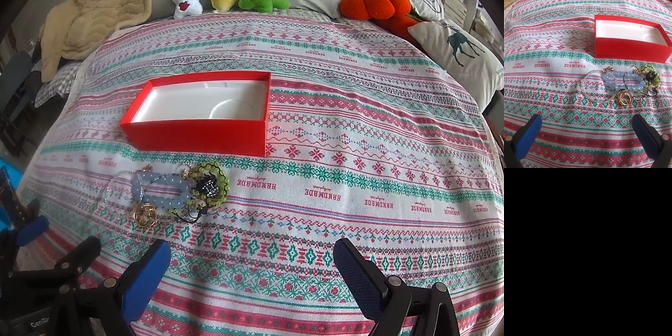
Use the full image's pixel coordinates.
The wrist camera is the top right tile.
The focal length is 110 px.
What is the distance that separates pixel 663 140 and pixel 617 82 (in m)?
0.150

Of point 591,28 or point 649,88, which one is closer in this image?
point 649,88

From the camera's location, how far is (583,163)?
131mm

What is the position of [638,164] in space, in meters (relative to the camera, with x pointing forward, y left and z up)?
(0.118, -0.080, -0.125)

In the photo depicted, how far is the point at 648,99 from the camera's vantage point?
17.8 cm

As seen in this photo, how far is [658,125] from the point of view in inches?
6.05

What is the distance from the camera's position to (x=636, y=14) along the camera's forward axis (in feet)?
1.013

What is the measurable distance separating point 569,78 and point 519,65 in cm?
13.6

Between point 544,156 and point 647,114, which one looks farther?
point 647,114

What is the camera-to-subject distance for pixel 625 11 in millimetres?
311

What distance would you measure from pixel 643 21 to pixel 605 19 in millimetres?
99

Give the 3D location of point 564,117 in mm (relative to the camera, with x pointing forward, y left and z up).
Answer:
(164, 38, -54)

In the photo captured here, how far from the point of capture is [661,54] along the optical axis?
192mm

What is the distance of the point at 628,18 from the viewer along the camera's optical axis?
21.5 centimetres

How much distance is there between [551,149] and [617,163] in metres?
0.105

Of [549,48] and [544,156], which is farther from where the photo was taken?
[549,48]

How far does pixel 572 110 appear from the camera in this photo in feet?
0.548

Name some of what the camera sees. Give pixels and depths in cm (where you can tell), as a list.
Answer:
- open red box [630,52]: 20.3 cm
- black charm [653,75]: 19.8 cm
- thin silver bangle [586,84]
- blue bead bracelet [637,85]
